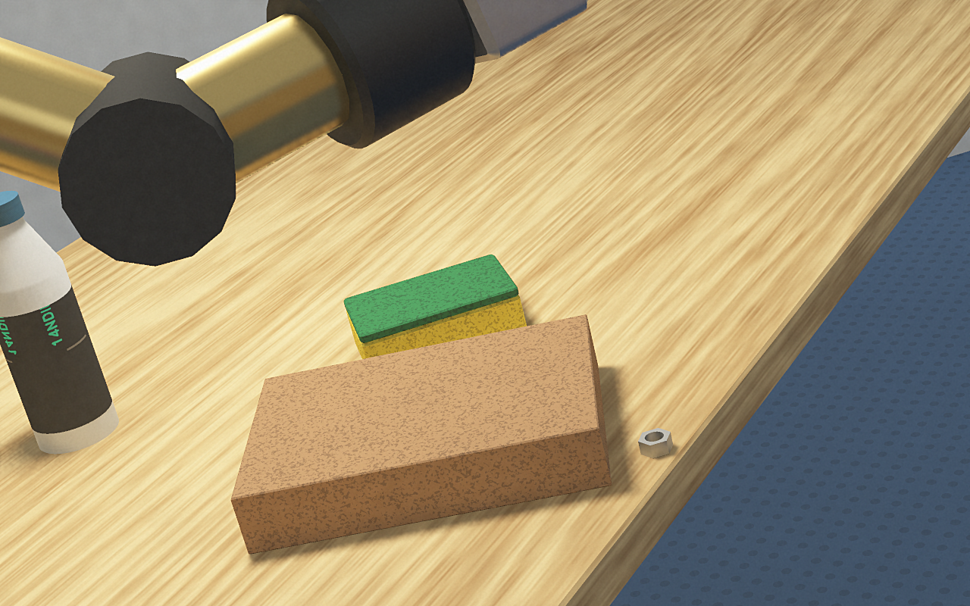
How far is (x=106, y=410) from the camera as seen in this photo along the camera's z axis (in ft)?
3.614

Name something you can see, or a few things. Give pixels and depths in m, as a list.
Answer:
- nut (655, 443): 0.918 m
- sponge (436, 308): 1.083 m

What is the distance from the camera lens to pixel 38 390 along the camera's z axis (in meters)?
1.075

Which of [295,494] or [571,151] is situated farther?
[571,151]

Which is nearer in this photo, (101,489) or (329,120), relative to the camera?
(329,120)

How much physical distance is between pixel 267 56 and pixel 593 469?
1.207 feet

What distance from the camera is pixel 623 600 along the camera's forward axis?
2.440 m

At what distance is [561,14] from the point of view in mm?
640

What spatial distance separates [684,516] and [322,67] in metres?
2.065

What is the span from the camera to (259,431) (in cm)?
97.6

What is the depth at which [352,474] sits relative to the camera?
904mm

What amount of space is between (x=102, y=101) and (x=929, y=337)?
2.534m

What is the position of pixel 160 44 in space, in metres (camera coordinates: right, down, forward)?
(-0.603, -0.481, 3.183)

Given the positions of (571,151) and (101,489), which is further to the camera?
(571,151)

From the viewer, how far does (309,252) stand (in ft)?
4.339

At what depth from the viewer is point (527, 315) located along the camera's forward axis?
112.6cm

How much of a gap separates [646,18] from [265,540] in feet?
3.050

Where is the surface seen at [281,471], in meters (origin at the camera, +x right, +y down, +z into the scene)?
(-0.110, 0.091, 0.925)
